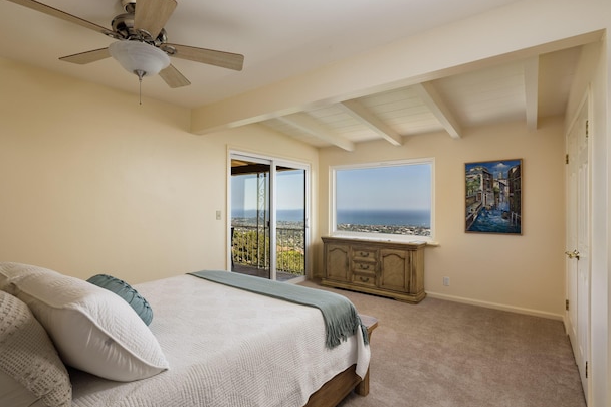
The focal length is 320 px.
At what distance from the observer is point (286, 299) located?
2.08 m

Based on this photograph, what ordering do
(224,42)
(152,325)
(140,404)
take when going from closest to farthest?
(140,404), (152,325), (224,42)

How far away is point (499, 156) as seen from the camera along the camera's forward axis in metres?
3.98

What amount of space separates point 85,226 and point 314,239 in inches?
137

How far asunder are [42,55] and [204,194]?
1.93 metres

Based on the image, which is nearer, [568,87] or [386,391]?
[386,391]

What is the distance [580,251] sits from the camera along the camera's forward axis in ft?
8.06

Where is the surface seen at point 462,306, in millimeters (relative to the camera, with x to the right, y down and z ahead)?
(2027, 1321, 4097)

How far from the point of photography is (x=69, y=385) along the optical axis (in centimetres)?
101

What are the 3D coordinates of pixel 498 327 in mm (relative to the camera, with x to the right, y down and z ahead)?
(2060, 1316, 3386)

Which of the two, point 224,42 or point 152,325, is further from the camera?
point 224,42

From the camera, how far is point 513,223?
3898mm

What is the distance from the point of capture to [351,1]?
176 cm

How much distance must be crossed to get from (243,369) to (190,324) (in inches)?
18.0

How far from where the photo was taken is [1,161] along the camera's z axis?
8.05 ft

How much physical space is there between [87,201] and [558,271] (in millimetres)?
5024

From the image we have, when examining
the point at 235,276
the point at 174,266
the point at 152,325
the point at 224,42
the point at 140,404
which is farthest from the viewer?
the point at 174,266

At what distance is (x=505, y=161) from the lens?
393 cm

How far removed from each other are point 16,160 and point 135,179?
0.91 metres

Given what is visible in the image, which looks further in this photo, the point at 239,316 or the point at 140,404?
the point at 239,316

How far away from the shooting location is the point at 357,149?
17.1ft

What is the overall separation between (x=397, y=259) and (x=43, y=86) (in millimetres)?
4229

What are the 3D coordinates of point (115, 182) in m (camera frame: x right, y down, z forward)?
(-1.86, -0.21, 3.08)
